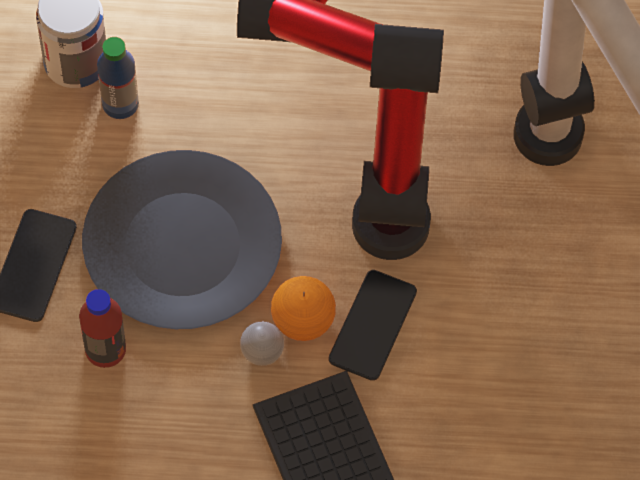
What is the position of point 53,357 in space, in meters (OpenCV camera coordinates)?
(-0.346, 0.152, 3.146)

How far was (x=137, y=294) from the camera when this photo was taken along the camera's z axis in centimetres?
317.7

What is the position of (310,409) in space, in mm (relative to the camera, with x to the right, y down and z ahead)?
(-12, 217, 3106)

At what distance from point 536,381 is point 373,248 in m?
0.276

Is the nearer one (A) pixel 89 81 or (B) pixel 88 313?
(B) pixel 88 313

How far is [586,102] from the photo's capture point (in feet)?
10.401

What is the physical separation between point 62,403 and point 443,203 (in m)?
0.577

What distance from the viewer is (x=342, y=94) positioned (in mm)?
3326

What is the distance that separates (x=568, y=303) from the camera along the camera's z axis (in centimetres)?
319.4

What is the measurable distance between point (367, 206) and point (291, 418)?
289 mm

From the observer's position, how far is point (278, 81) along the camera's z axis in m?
3.333

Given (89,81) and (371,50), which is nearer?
(371,50)

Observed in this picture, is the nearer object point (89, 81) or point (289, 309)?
point (289, 309)

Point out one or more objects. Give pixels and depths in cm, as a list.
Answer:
- phone (34, 264): 319.5 cm

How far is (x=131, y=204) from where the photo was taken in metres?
3.237

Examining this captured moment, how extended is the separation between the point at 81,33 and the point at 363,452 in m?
0.667

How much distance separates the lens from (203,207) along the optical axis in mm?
3241

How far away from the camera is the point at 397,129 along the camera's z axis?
3046 millimetres
